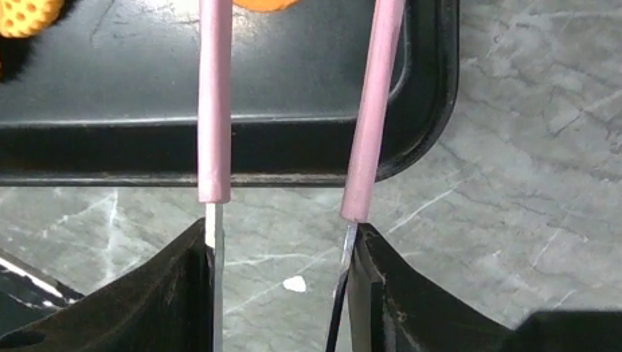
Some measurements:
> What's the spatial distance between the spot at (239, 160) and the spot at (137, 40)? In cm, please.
It comes to 5.8 centimeters.
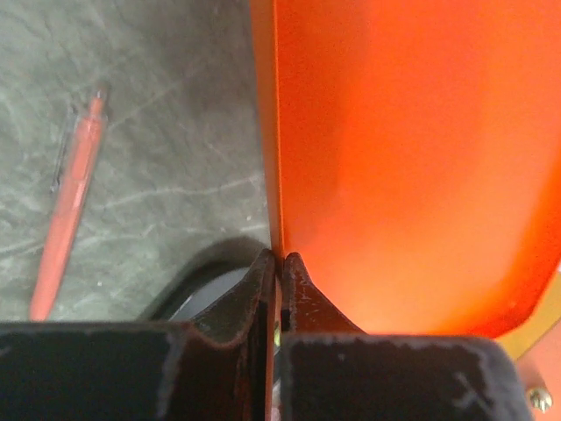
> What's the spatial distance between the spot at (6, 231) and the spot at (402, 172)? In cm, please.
It comes to 18.8 centimeters.
